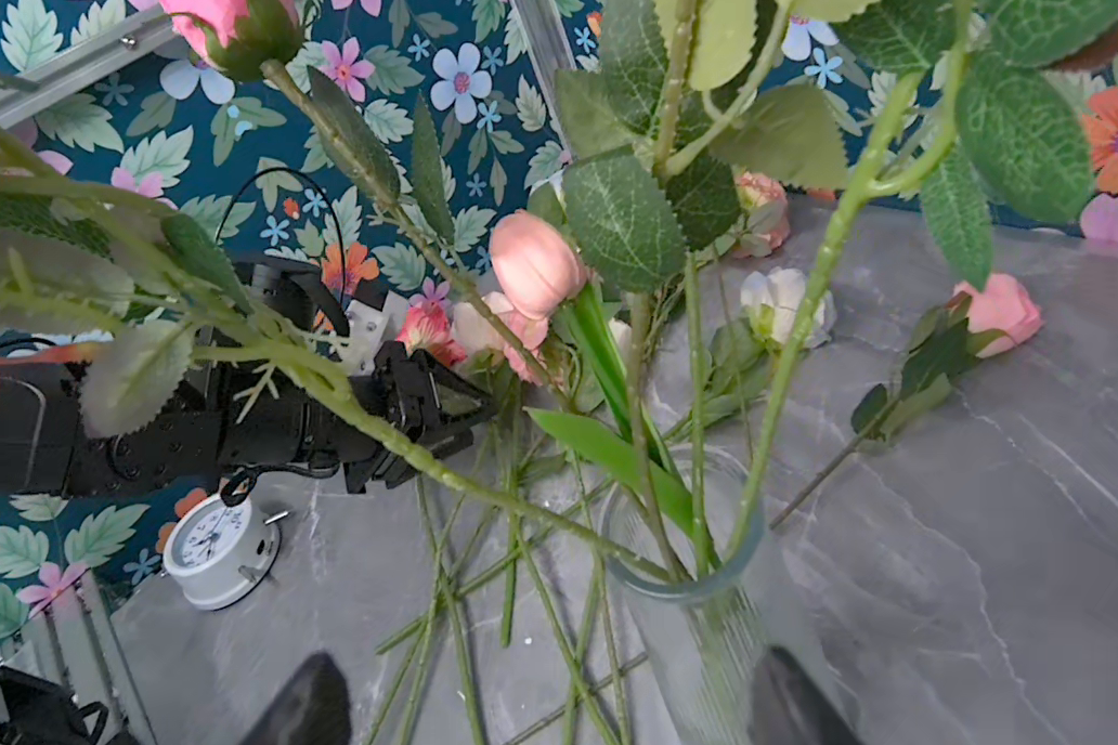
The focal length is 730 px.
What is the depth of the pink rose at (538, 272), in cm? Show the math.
Physical size ≈ 4.0 cm
Edge pixels: (499, 222), (562, 302)
Apparent size = √((562 − 499)² + (302 − 222)²) = 102 px
Distance = focal length × physical size ÷ apparent size = 730 × 4.0 ÷ 102 = 28.6 cm
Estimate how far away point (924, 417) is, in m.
0.515
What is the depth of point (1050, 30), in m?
0.131
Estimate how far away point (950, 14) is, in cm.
15.4
